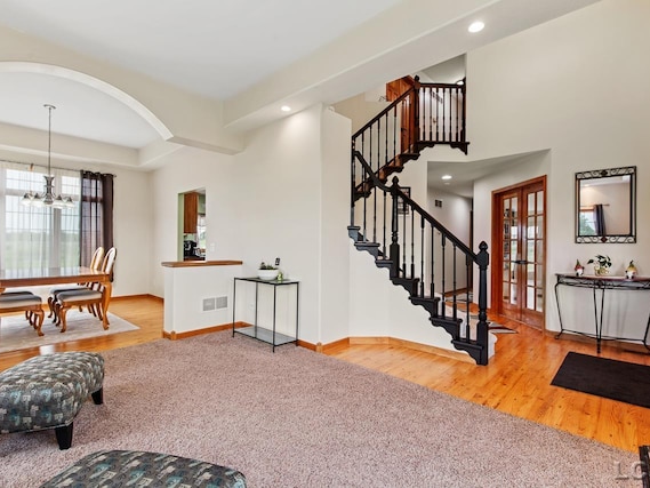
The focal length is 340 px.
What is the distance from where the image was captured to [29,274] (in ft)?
14.1

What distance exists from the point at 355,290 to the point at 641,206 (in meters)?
3.39

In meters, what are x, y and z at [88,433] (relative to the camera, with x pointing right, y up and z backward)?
(-1.45, -1.17, -2.08)

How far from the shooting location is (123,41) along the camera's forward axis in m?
3.14

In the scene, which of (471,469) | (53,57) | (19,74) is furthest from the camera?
(19,74)

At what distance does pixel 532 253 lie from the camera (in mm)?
5013

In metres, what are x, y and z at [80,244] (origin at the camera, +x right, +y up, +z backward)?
(-4.60, 0.00, -6.36)

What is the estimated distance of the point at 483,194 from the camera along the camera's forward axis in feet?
19.9

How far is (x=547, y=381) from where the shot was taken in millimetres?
2933

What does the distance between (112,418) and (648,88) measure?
5998 millimetres

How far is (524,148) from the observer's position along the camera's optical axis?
4591mm

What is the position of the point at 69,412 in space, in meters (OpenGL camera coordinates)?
(-1.45, -0.95, -1.91)

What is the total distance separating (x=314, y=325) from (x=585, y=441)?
2.47 metres

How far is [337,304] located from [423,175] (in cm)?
271

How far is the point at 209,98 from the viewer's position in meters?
4.37

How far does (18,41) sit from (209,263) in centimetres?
276

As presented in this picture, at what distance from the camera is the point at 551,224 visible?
4.42 m

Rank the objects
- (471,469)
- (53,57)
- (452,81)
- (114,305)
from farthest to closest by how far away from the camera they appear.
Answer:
(452,81)
(114,305)
(53,57)
(471,469)

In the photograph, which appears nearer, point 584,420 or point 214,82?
point 584,420

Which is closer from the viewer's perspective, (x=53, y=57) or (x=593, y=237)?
(x=53, y=57)

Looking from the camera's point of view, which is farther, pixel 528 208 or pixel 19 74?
pixel 528 208

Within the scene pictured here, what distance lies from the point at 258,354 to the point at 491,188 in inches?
191

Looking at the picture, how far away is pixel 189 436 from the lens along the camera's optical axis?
6.74 ft
